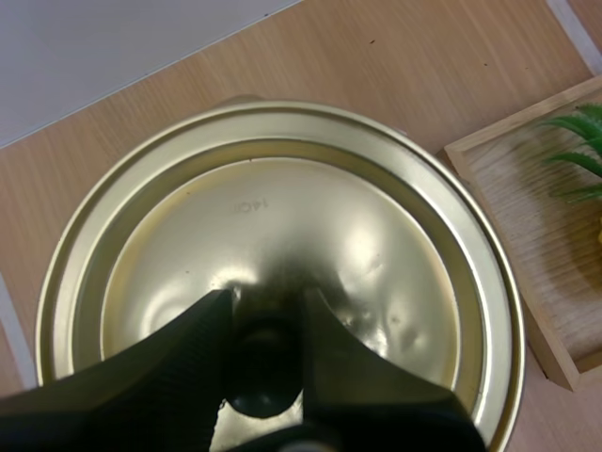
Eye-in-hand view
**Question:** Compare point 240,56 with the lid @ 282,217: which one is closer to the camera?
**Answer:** The lid @ 282,217

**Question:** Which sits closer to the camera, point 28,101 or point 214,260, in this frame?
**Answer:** Point 214,260

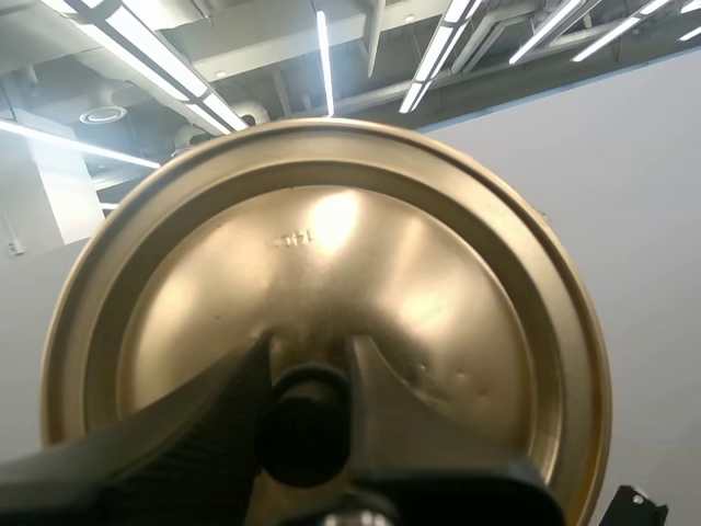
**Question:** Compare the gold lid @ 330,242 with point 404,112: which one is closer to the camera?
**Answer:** The gold lid @ 330,242

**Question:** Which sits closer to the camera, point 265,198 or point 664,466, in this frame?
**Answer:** Point 265,198

